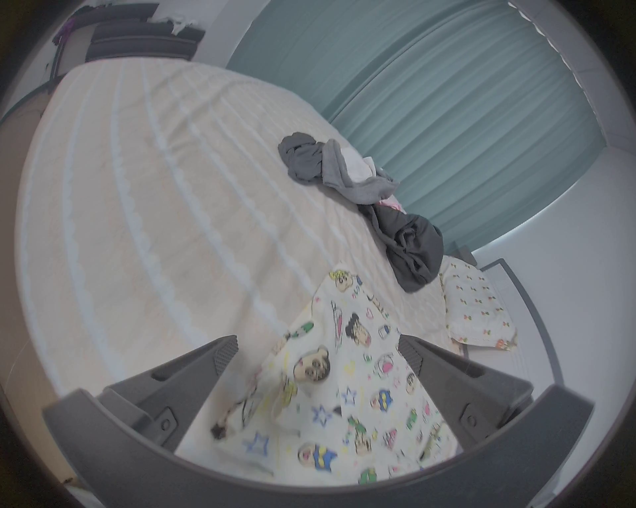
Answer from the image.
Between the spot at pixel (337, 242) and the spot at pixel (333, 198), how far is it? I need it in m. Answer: About 0.153 meters.
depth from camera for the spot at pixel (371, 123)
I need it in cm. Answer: It's 110.8 centimeters away.
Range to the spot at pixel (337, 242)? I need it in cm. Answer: Roughly 34.6 centimeters.
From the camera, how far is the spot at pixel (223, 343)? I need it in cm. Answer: Estimated at 7.8 centimeters.
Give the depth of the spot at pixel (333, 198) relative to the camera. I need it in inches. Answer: Estimated at 17.2 inches.
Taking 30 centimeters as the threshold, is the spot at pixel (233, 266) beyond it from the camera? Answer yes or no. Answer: no
